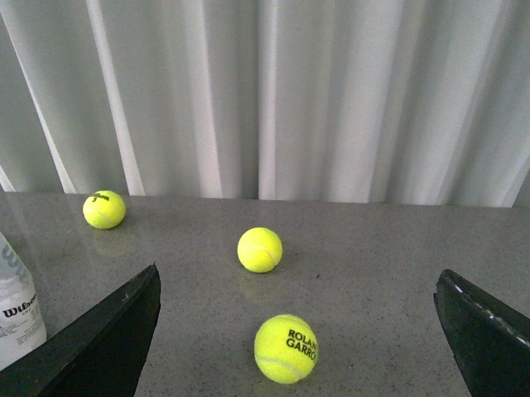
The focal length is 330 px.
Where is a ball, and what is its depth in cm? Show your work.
Pixel: (286, 346)
Edges: (254, 349), (317, 349)
Size in pixels = 317 - 254 = 63 px
Physical size ≈ 6.6 cm
Depth = focal length × physical size / size in pixels = 330 × 6.6 / 63 = 34.6 cm
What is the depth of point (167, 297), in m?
0.462
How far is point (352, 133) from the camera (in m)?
0.626
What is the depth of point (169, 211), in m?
0.661
